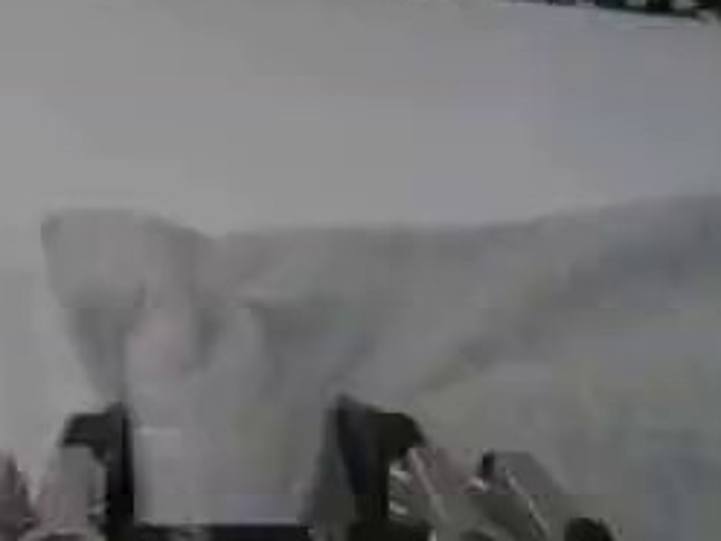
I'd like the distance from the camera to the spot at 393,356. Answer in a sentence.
That's 9.9 inches.

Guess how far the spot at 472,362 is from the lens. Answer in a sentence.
Its depth is about 10.1 inches.

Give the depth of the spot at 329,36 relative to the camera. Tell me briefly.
Roughly 20.0 inches.

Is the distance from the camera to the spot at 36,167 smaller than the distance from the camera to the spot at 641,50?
Yep

